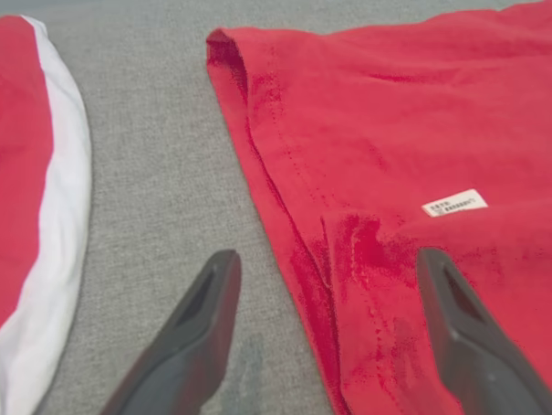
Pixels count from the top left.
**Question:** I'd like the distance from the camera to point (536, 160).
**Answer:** The depth is 173 millimetres.

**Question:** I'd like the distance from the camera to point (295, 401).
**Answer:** The depth is 131 millimetres.

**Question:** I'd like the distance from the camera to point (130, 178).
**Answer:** The depth is 181 millimetres.

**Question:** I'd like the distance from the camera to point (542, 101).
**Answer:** The depth is 199 millimetres.

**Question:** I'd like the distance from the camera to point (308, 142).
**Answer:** The depth is 186 millimetres.

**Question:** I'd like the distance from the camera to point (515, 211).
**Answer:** The depth is 141 millimetres.

